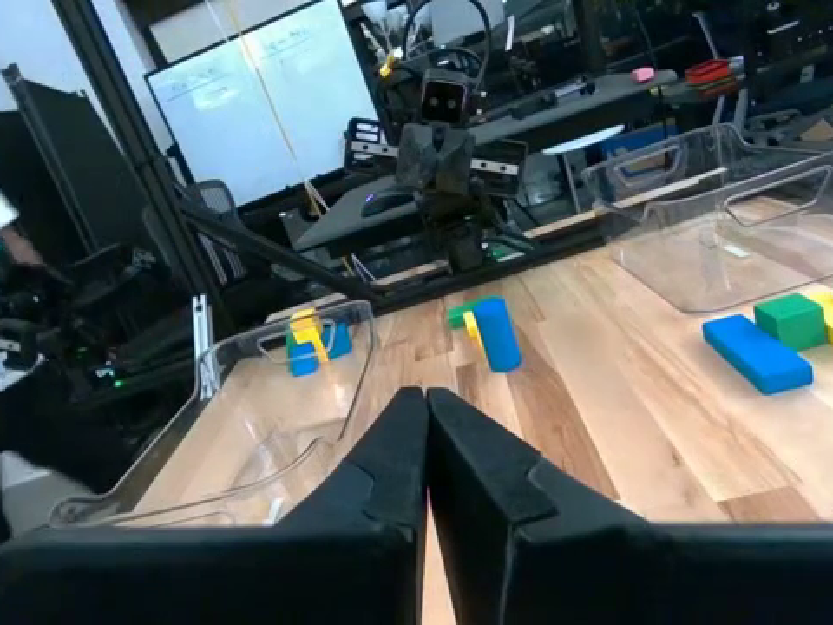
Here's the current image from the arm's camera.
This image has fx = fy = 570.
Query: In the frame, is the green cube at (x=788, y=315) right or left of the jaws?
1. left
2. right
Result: 2
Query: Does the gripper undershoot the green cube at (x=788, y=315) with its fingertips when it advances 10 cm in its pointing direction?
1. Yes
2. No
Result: 1
